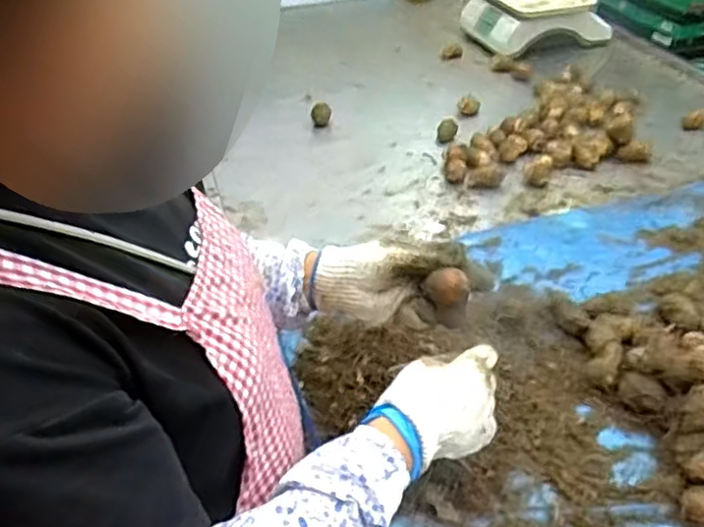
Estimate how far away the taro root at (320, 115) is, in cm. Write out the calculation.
Edge pixels: (320, 101), (320, 128)
Actual span: about 5.4 cm
Span in pixels = 128 - 101 = 27 px
Focal length: about 670 px
Depth = focal length * actual span / span in pixels = 670 * 5.4 / 27 = 134.0 cm
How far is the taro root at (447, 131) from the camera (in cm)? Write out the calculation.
Edge pixels: (446, 117), (446, 144)
Actual span: about 5.0 cm
Span in pixels = 144 - 117 = 27 px
Depth = focal length * actual span / span in pixels = 670 * 5.0 / 27 = 124.1 cm
